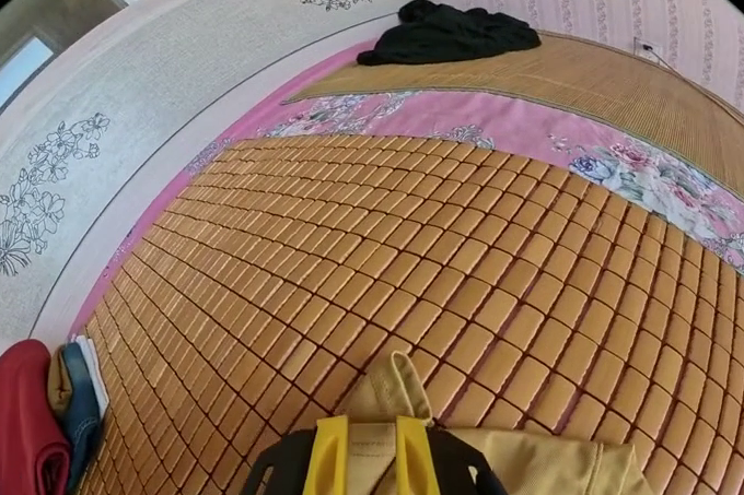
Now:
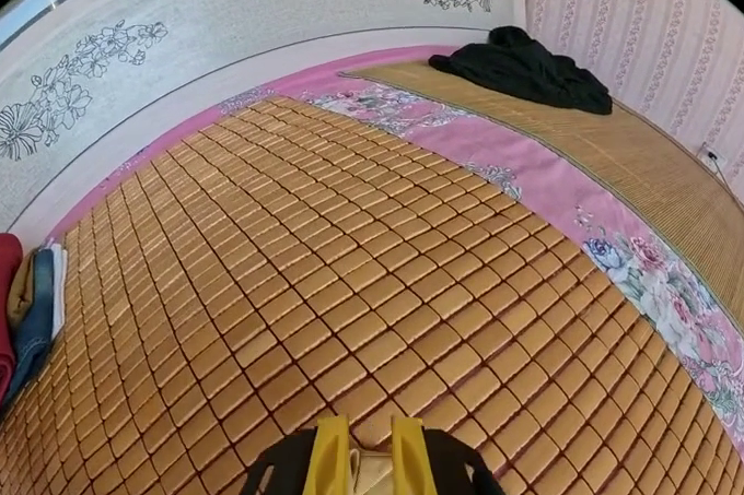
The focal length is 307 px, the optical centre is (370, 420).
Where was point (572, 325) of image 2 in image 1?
[590, 241]
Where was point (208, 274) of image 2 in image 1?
[232, 311]
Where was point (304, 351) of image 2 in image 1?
[346, 346]
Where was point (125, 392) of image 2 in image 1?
[184, 441]
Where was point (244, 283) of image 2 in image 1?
[269, 307]
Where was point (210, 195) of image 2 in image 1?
[210, 245]
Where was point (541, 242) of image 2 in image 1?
[530, 177]
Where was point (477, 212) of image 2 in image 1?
[461, 171]
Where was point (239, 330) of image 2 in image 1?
[277, 349]
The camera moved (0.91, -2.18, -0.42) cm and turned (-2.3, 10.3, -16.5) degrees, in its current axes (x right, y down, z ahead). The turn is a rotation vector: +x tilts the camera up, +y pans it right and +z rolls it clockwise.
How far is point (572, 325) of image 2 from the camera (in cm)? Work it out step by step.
Match in image 1: (590, 241)
Lens distortion: too large to triangulate
Depth by eye ≈ 22.3 cm
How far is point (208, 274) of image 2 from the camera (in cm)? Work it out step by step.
Match in image 1: (232, 311)
Lens distortion: too large to triangulate
Depth by eye ≈ 25.8 cm
